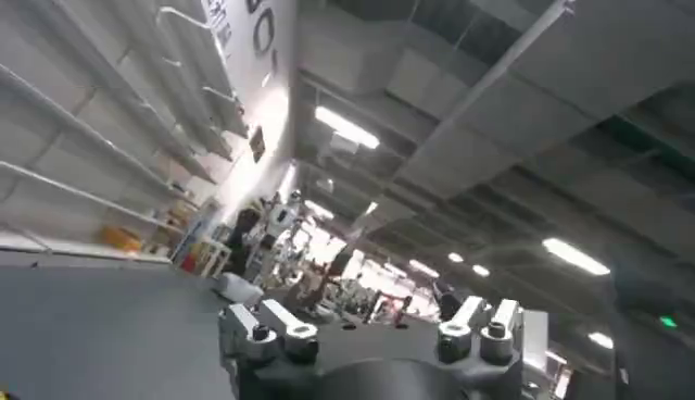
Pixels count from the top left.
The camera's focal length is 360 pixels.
farther item, point (x=500, y=37) vs point (x=287, y=16): Point (x=287, y=16)
point (x=68, y=374) or point (x=178, y=86) in front: Point (x=68, y=374)
range point (x=68, y=374) to point (x=34, y=267): 3.9 ft
distance camera to point (x=34, y=267): 6.4 ft
estimated 3D distance, point (x=500, y=37) to point (x=171, y=92): 11.5 ft
point (x=171, y=92) depth from viewpoint: 9.3 ft
